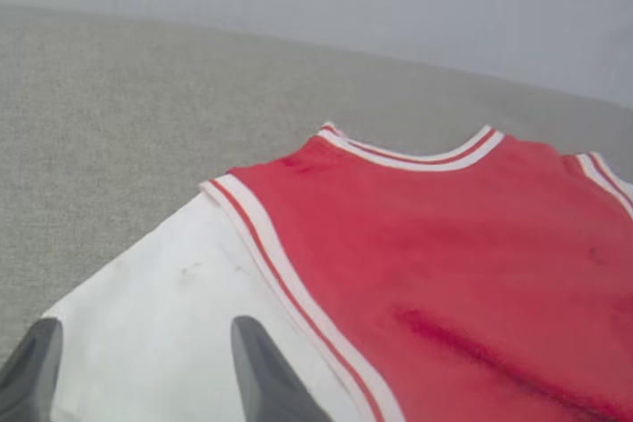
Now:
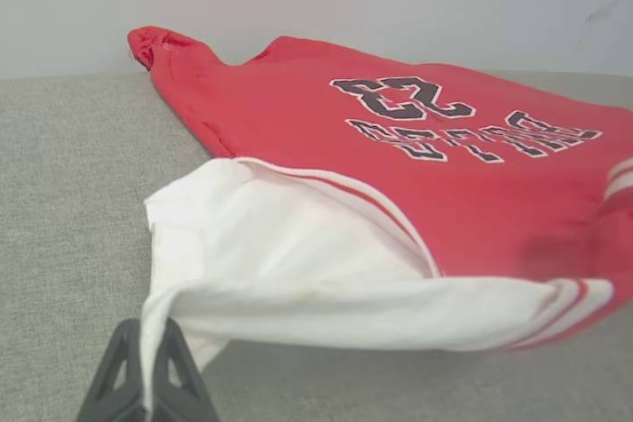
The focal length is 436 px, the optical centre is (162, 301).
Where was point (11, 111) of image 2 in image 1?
out of view
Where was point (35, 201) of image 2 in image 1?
out of view
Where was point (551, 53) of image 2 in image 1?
[564, 70]
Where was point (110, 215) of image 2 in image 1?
[12, 182]
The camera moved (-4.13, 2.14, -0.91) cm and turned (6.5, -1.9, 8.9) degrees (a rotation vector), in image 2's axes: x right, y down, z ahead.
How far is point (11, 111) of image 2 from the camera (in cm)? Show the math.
Match in image 1: out of view, so can't triangulate
Depth by eye ≈ 27.6 cm
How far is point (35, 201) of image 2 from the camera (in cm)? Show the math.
Match in image 1: out of view, so can't triangulate
Depth by eye ≈ 21.4 cm
